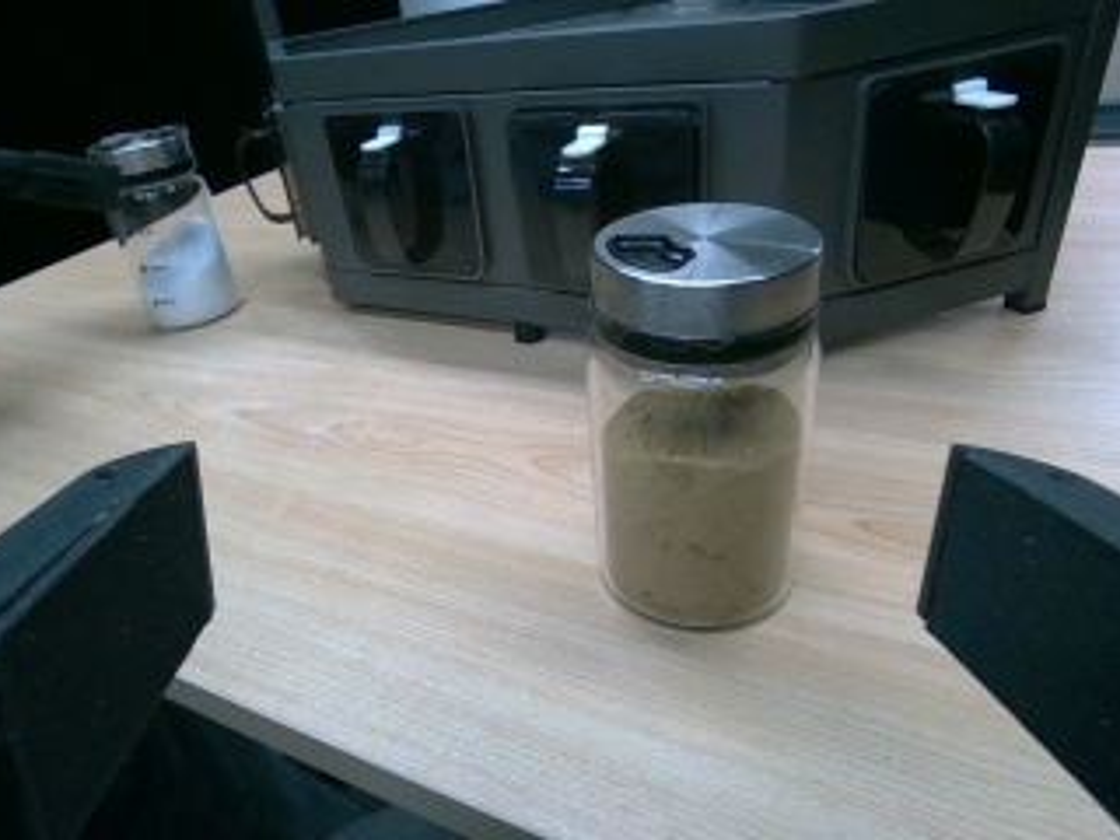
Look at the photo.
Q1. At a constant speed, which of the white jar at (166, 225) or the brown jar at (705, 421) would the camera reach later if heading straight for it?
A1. The white jar

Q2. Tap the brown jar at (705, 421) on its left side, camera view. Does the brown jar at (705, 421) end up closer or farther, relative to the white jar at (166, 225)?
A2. Farther

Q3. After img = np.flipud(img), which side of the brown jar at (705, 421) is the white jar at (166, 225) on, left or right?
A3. Left

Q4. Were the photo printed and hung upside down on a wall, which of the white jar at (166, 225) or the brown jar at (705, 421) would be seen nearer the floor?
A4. The white jar

